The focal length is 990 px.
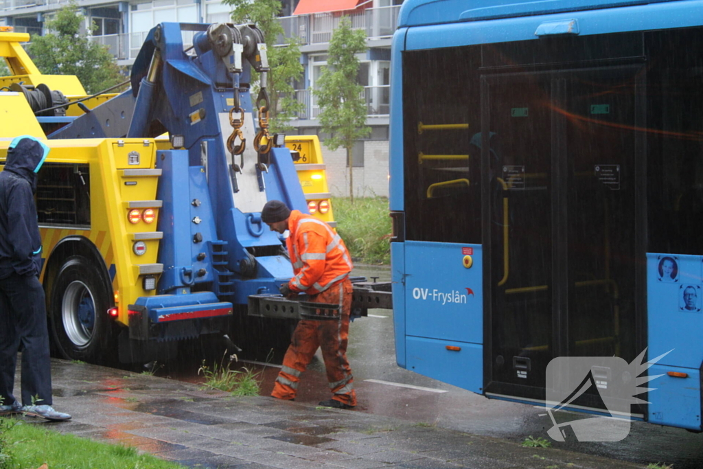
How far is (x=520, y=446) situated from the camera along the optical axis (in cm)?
607

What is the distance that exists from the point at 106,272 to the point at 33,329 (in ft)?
8.31

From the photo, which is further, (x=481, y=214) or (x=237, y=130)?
(x=237, y=130)

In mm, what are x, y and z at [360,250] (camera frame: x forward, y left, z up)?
(19234, -180, -320)

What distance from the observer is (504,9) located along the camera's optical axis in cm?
655

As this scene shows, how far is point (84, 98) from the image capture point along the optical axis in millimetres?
12625

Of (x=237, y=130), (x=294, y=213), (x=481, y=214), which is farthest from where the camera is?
(x=237, y=130)

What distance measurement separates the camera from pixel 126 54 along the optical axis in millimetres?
48031

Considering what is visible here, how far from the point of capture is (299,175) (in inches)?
423

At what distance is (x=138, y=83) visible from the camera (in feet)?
35.4

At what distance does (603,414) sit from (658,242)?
1.16 meters

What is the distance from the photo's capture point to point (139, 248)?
30.2ft

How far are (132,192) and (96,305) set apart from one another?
120 cm

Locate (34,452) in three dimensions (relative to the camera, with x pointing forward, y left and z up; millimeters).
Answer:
(5355, 1716, -1178)

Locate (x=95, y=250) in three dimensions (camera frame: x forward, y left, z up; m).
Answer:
(9.42, 2.44, -0.15)

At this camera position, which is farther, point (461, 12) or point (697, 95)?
point (461, 12)

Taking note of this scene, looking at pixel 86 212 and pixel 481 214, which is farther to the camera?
pixel 86 212

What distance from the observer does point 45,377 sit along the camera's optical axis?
6.79 m

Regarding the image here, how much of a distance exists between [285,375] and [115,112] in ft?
14.7

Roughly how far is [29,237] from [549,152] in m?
3.52

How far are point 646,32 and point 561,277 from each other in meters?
1.61

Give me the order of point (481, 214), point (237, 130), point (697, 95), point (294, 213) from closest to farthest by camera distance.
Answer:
point (697, 95), point (481, 214), point (294, 213), point (237, 130)

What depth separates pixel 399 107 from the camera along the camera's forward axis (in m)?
7.17
